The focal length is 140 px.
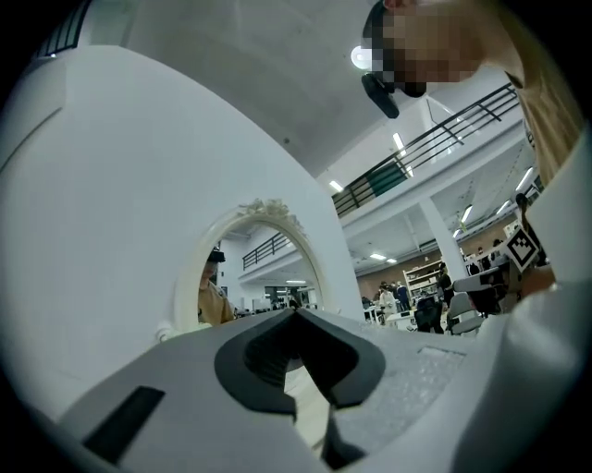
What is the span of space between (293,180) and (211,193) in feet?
1.858

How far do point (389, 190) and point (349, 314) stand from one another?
2692mm

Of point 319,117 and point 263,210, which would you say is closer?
point 263,210

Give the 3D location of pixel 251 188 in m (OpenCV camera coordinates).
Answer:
(-0.174, -0.187, 0.511)

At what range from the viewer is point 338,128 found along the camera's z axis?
347.3 centimetres

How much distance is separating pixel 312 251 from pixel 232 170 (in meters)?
0.465

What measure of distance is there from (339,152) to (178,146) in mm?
4822

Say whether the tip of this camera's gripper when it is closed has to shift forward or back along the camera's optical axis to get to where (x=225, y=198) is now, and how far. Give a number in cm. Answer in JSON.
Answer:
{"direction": "forward", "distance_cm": 29.7}

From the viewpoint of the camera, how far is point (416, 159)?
2.399 m

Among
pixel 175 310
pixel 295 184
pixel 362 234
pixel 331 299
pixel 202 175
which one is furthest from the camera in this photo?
pixel 362 234

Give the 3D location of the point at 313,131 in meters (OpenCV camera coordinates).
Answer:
(0.518, -3.228, 3.659)

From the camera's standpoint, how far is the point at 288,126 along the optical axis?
11.735ft

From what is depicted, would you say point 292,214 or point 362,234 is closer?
point 292,214

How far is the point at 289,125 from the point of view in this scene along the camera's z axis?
140.00 inches

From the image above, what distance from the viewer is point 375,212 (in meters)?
2.630

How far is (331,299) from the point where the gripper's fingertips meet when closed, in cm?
53.0

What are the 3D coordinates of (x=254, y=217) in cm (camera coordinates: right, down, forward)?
(-14.0, -6.6, 45.9)

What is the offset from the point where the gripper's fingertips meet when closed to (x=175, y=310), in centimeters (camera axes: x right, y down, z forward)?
(-24.6, 9.3, 9.5)

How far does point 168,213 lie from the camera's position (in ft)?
0.864

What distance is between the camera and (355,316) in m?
0.672

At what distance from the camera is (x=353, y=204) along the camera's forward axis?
123.53 inches

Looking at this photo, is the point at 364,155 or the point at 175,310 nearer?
the point at 175,310

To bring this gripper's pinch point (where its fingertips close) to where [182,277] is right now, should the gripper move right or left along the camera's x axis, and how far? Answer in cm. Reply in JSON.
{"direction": "left", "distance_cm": 25.0}

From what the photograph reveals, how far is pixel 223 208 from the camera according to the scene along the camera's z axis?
0.387 metres

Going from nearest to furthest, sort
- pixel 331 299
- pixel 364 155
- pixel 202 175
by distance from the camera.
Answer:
pixel 202 175 → pixel 331 299 → pixel 364 155

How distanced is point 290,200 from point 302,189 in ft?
0.704

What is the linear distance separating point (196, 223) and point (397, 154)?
157.43 inches
